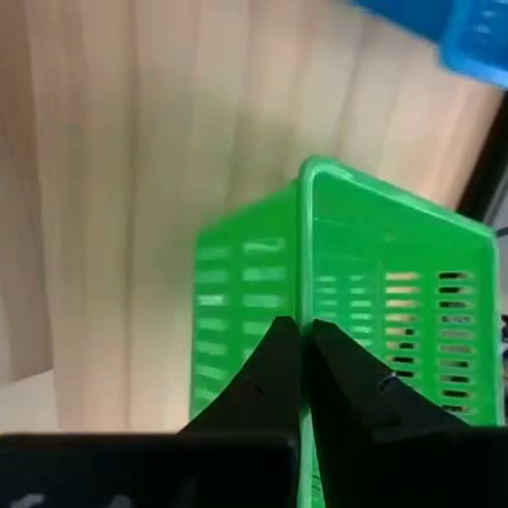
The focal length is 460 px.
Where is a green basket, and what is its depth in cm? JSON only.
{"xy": [349, 282], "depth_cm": 18.9}
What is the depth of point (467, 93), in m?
0.234
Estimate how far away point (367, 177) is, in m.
0.123
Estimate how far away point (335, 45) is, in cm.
16.3
